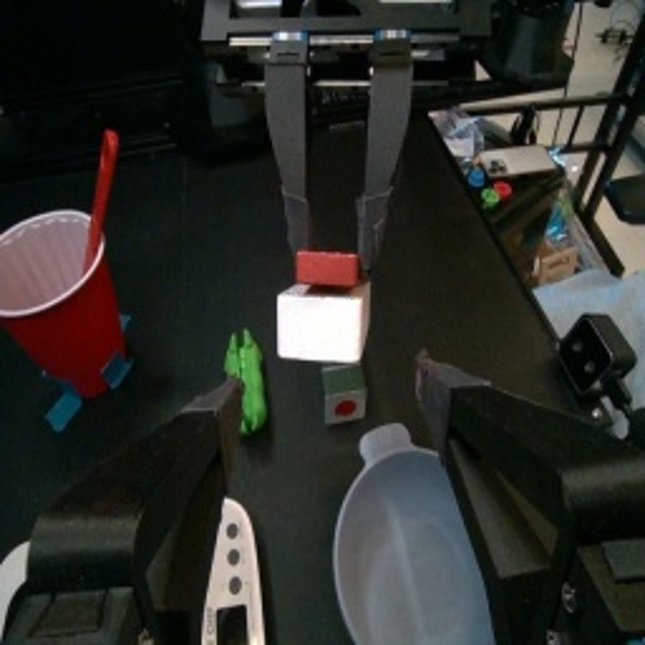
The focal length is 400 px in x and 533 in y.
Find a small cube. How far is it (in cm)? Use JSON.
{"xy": [346, 394], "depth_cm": 33.7}
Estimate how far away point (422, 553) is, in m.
0.292
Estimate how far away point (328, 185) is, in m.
0.537
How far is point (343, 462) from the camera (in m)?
0.340
